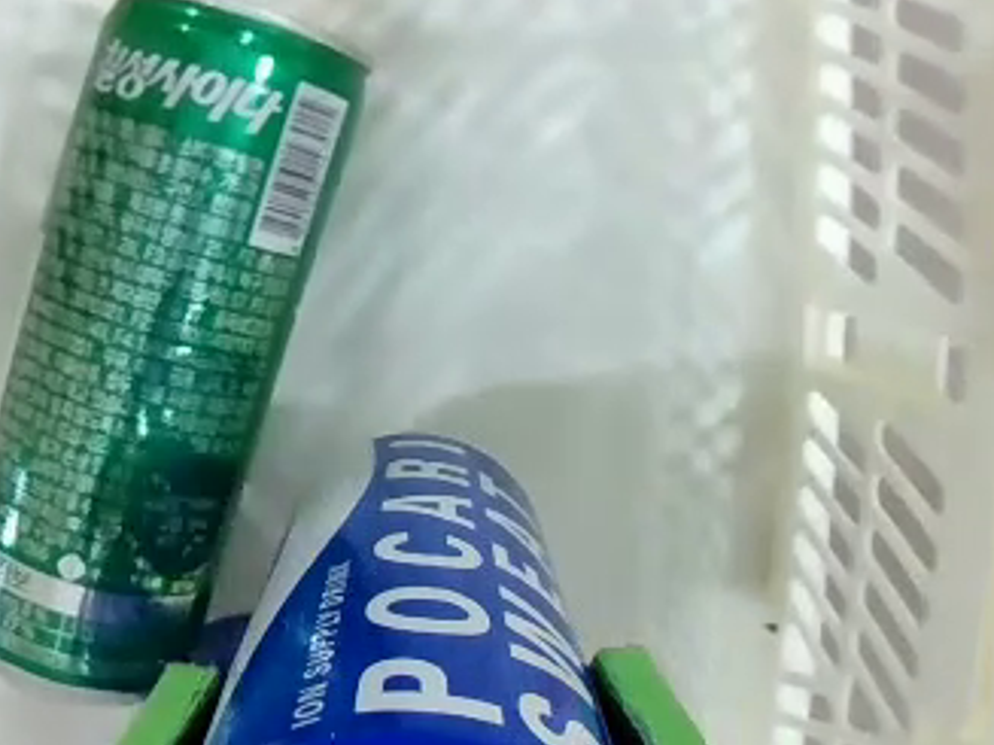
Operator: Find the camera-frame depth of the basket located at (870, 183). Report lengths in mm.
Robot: About 209 millimetres.
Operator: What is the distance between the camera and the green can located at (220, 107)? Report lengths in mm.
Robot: About 179 millimetres.
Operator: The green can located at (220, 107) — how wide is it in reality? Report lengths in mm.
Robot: About 47 millimetres.
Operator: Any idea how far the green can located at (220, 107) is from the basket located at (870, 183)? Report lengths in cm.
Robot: About 13 centimetres.
